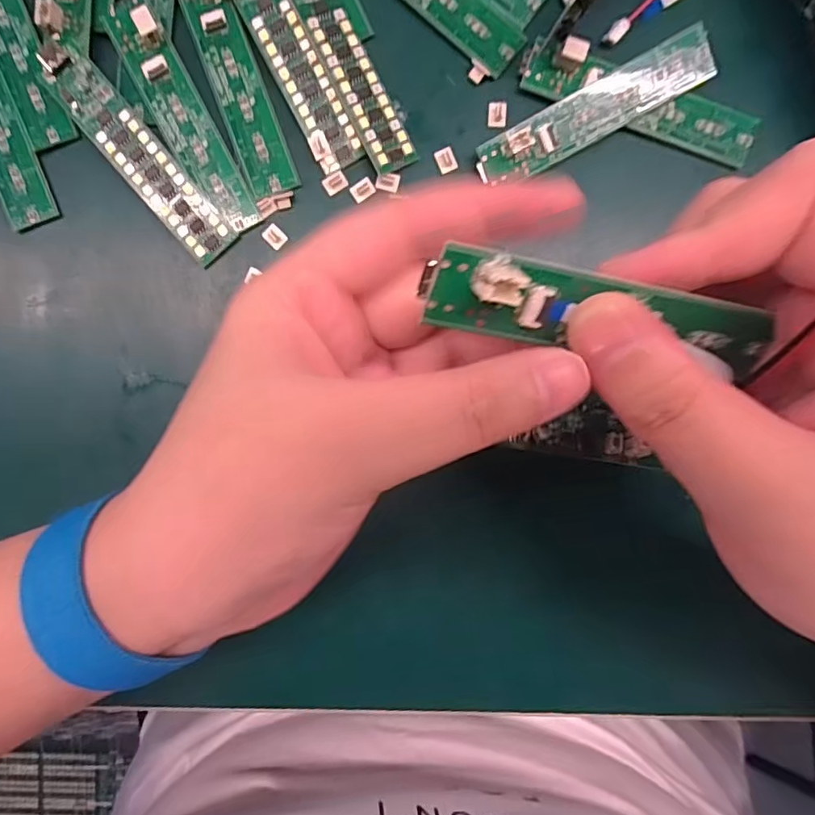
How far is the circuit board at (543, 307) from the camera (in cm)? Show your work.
Edges: (422, 280), (771, 345)
Physical size ≈ 7.6 cm
Size in the image = √((771 - 422)² + (345 - 280)²) = 355 px
Focal length ≈ 540 px
Depth = focal length · physical size / size in the image = 540 · 7.6 / 355 = 11.6 cm
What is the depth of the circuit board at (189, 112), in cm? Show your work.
Edges: (143, 0), (238, 232)
Physical size ≈ 8.7 cm
Size in the image = √((238 - 143)² + (232 - 0)²) = 251 px
Depth = focal length · physical size / size in the image = 540 · 8.7 / 251 = 18.7 cm
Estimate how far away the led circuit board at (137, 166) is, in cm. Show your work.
Edges: (42, 45), (222, 253)
Physical size ≈ 9.4 cm
Size in the image = √((222 - 42)² + (253 - 45)²) = 275 px
Depth = focal length · physical size / size in the image = 540 · 9.4 / 275 = 18.5 cm
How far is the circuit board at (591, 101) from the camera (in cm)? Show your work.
Edges: (480, 175), (711, 47)
Physical size ≈ 9.1 cm
Size in the image = √((711 - 480)² + (175 - 47)²) = 264 px
Depth = focal length · physical size / size in the image = 540 · 9.1 / 264 = 18.6 cm
